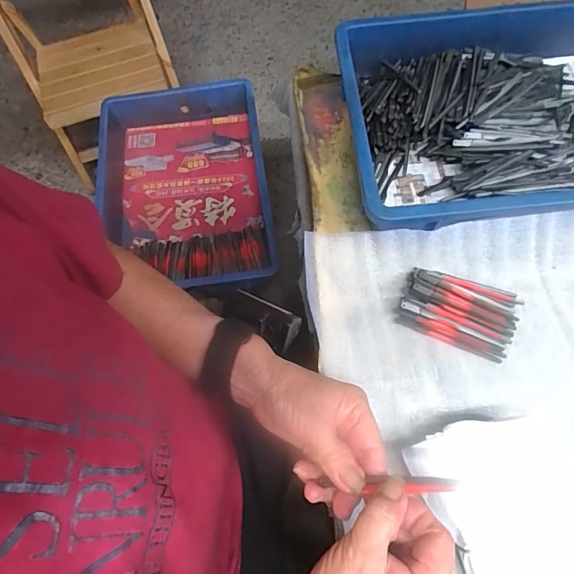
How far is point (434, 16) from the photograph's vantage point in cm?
49.7

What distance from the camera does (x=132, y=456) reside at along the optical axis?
22.9 cm

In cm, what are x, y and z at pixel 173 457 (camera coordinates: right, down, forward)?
(-7.4, 11.1, 26.9)

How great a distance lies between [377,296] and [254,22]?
54.22 inches

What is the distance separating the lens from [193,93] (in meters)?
0.812

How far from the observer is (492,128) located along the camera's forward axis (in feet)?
1.464

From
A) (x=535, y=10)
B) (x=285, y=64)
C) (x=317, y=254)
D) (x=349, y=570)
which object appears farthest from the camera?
(x=285, y=64)

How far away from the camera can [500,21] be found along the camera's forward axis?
499 millimetres

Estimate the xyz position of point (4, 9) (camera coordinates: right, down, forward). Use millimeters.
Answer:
(-630, -620, 919)

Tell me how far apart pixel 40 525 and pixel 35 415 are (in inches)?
1.83

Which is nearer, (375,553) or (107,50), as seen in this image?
(375,553)

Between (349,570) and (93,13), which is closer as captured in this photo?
(349,570)

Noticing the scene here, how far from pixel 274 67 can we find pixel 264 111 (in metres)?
0.170

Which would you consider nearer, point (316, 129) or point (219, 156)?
point (316, 129)

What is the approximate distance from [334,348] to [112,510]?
235mm

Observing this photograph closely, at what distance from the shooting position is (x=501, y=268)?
0.432m

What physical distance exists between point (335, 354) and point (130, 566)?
23.5 centimetres

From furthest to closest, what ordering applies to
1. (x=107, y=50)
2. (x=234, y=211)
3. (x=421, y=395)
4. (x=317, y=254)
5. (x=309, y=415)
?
(x=107, y=50) → (x=234, y=211) → (x=317, y=254) → (x=421, y=395) → (x=309, y=415)

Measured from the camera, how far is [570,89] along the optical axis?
0.503 meters

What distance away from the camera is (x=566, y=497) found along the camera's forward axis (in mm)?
348

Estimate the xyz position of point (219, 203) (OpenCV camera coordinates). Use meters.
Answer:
(-0.126, -0.156, 0.768)

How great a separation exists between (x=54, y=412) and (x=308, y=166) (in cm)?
38.3

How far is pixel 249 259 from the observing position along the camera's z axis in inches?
27.74
